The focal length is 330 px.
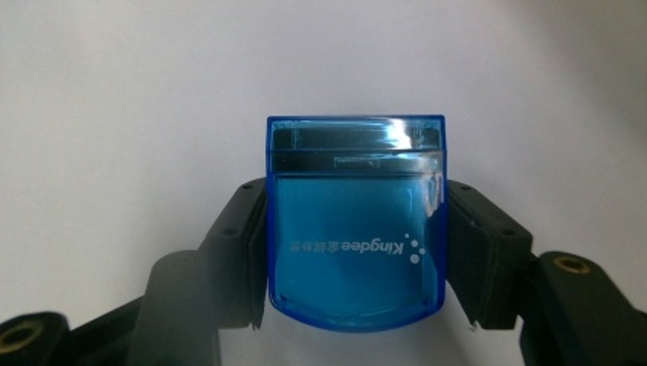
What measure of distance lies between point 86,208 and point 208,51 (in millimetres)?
92

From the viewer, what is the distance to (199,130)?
0.497 feet

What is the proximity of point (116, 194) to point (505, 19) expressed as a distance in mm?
192

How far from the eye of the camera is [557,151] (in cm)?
13.0

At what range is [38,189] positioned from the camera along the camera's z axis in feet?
0.506

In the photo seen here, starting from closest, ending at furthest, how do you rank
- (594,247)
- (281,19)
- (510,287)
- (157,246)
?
1. (510,287)
2. (594,247)
3. (157,246)
4. (281,19)

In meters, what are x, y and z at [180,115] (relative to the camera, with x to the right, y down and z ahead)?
(-0.066, -0.032, 0.155)

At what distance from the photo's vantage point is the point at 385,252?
81 millimetres

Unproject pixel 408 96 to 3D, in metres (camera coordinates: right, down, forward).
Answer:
(0.037, -0.037, 0.143)

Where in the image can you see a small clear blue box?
(354, 224)

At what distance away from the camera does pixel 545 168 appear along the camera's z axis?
12.9cm

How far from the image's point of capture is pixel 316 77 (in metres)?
0.151

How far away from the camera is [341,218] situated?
0.082 meters

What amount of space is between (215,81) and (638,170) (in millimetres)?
178

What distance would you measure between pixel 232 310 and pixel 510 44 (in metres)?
0.152

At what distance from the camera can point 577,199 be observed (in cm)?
12.4

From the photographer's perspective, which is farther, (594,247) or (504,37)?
(504,37)

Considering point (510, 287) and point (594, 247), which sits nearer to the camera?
point (510, 287)
